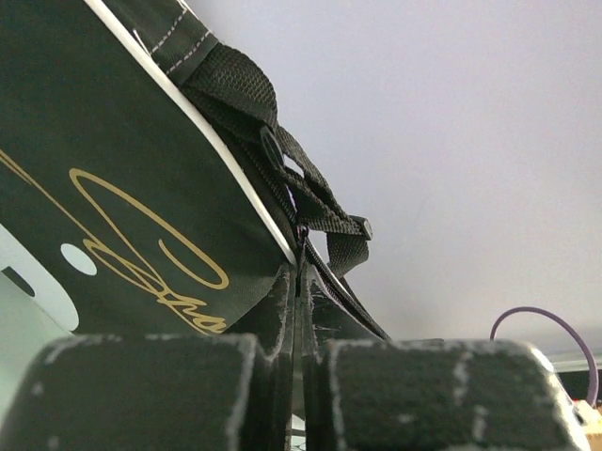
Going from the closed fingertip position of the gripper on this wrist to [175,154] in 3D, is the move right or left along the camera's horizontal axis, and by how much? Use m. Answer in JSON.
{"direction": "left", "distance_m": 0.043}

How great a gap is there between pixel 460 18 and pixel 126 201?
610 mm

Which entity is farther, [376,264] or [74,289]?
[376,264]

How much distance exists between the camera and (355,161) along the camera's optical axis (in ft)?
2.293

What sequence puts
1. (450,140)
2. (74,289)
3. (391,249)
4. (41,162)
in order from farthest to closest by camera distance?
(391,249) > (450,140) > (74,289) > (41,162)

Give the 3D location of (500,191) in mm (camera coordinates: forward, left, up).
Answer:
(668, -360, 68)

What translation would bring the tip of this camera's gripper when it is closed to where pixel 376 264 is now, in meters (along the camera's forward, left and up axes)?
(0.635, -0.156, -0.059)

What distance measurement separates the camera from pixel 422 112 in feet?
2.089

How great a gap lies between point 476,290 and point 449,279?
0.064 metres

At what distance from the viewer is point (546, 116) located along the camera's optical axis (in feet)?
1.957

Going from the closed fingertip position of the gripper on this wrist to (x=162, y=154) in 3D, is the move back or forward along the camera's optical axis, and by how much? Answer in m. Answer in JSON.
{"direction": "back", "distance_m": 0.020}

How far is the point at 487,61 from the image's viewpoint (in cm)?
58.2

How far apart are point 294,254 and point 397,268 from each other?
674mm

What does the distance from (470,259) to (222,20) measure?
2.125ft

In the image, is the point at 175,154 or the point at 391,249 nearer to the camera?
the point at 175,154

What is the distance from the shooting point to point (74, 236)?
0.565 feet

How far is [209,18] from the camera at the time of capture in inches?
24.76

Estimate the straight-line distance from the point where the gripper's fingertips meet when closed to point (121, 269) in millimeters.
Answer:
92

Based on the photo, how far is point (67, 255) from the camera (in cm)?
18.4

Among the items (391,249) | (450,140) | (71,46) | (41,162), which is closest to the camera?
(71,46)

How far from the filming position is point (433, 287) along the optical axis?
2.574ft

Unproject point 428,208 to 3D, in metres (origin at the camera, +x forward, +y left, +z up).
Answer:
(0.710, -0.240, 0.039)

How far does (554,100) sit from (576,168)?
0.421 ft

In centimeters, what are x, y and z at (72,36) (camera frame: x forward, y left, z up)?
(11.0, 7.0, 5.8)

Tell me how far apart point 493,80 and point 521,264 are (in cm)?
36.3

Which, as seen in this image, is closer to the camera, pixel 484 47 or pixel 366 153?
pixel 484 47

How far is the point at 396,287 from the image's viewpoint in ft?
2.629
